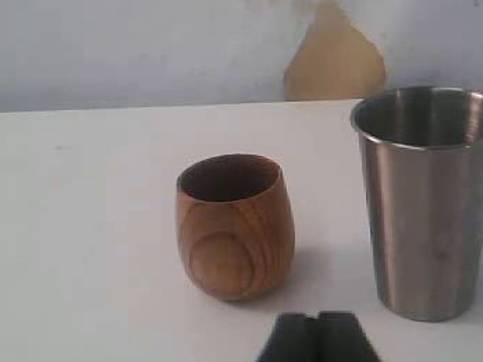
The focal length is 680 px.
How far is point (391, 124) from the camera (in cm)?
39.7
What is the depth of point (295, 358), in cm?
9.7
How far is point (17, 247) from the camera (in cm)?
48.6
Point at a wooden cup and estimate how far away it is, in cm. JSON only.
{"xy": [233, 206], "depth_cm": 37.8}
